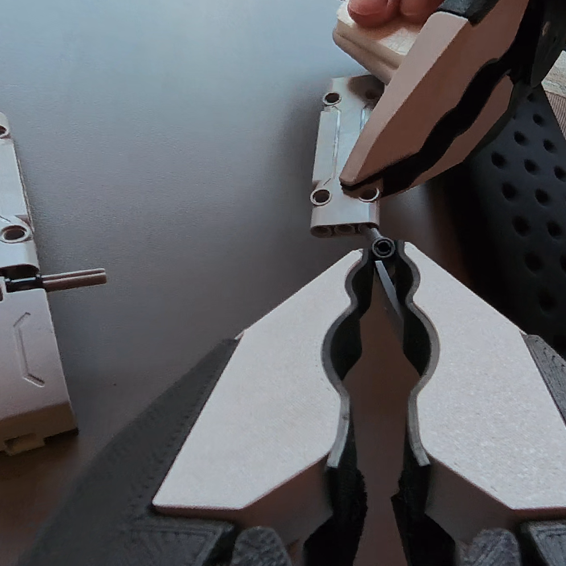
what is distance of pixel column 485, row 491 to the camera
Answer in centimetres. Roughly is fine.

6 centimetres

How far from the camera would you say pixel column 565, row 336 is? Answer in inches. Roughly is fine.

7 inches

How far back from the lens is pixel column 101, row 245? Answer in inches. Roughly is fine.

7 inches

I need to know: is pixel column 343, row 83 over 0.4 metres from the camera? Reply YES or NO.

NO

